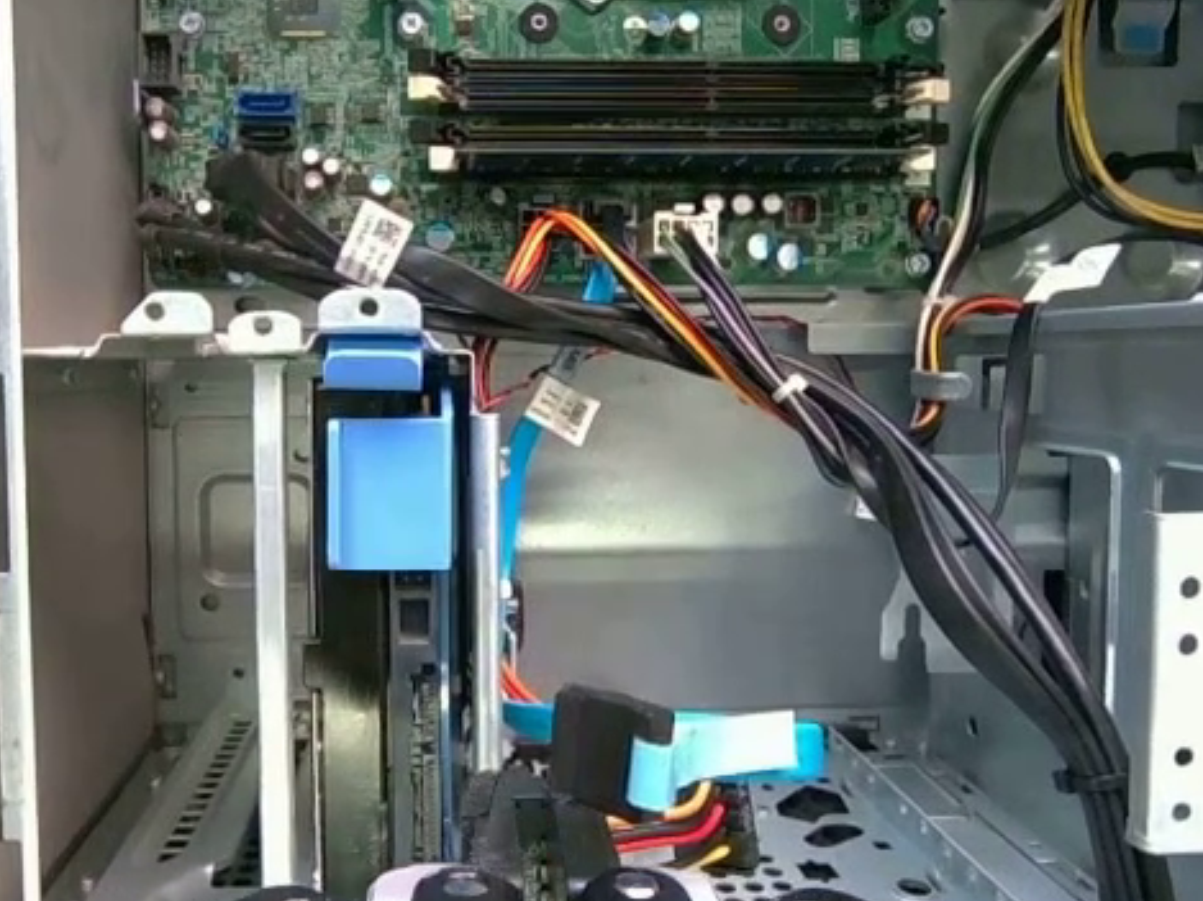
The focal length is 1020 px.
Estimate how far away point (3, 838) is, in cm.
16.5
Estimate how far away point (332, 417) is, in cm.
17.7
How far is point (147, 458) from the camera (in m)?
0.33
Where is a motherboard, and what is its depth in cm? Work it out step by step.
Position in the image: (642, 8)
Endpoints: (142, 38), (937, 38)
Apparent size = 937 - 142 = 795 px
Real size ≈ 24.2 cm
Depth = focal length × real size / apparent size = 1020 × 24.2 / 795 = 31.0 cm
